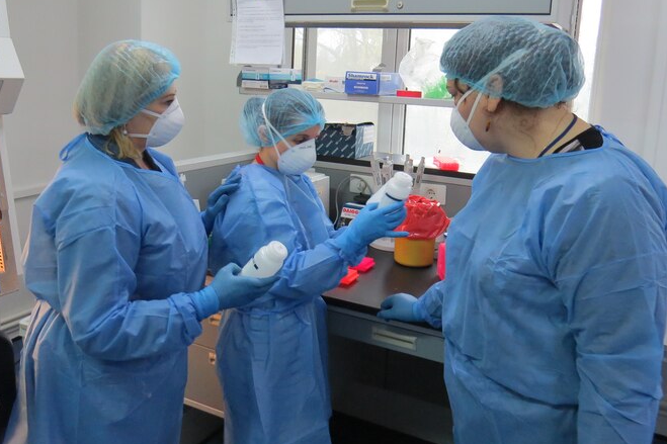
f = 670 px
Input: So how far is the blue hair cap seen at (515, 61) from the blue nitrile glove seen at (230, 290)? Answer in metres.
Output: Roughly 0.78 meters.
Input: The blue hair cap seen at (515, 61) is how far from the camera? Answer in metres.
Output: Roughly 1.28 meters.
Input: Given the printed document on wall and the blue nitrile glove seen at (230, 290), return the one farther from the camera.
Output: The printed document on wall.
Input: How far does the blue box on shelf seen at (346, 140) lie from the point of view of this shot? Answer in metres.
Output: Roughly 2.45 meters.
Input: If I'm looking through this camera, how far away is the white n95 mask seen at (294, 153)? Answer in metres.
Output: Roughly 1.75 meters.
